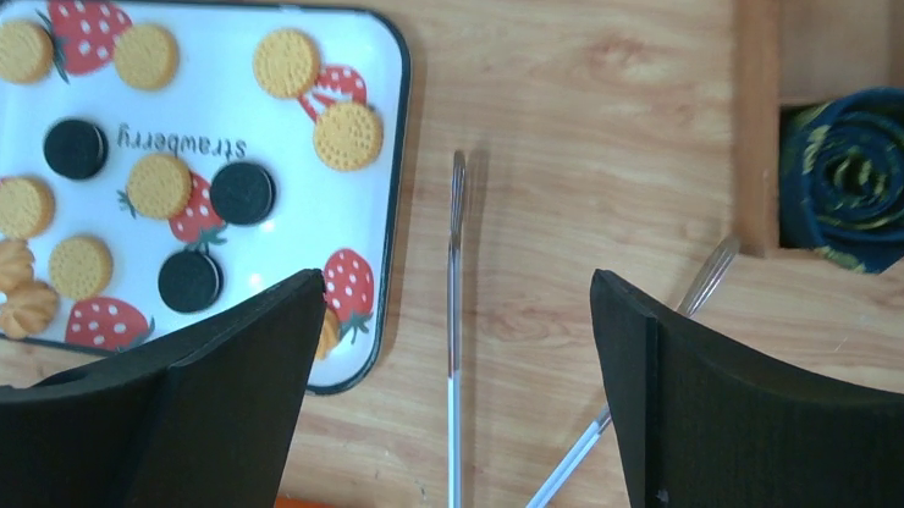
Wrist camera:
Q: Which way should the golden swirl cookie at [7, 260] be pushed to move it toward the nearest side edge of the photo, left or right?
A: left
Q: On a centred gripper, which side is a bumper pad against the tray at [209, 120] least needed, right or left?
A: right
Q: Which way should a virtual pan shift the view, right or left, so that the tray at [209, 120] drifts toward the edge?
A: right
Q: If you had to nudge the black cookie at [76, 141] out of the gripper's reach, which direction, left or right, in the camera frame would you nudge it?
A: left
